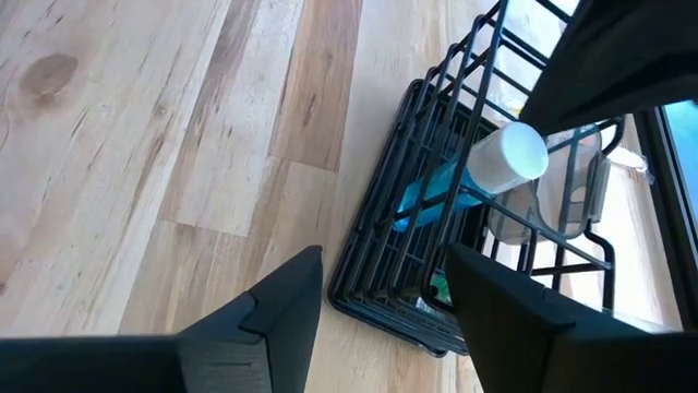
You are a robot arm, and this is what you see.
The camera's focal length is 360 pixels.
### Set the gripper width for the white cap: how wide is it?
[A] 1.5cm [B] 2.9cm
[B]

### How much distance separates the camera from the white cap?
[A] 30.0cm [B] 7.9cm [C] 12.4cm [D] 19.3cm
[C]

